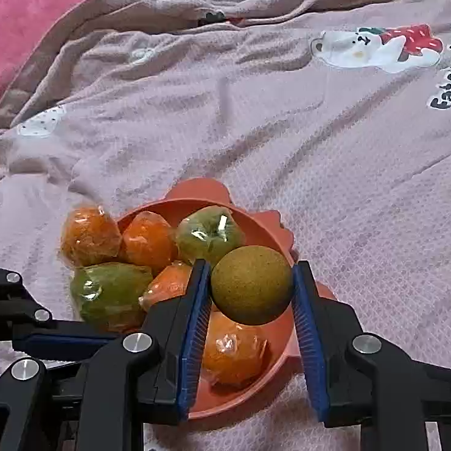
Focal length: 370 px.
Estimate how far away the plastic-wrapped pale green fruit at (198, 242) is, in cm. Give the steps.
Real span ≈ 3.8 cm
Edges: (178, 255), (234, 220)
Apparent span = √((234 - 178)² + (255 - 220)²) = 66 px
Depth = focal length · real span / apparent span = 370 · 3.8 / 66 = 21.3 cm
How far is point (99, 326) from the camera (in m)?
0.185
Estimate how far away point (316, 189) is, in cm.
25.8
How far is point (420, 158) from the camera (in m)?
0.262
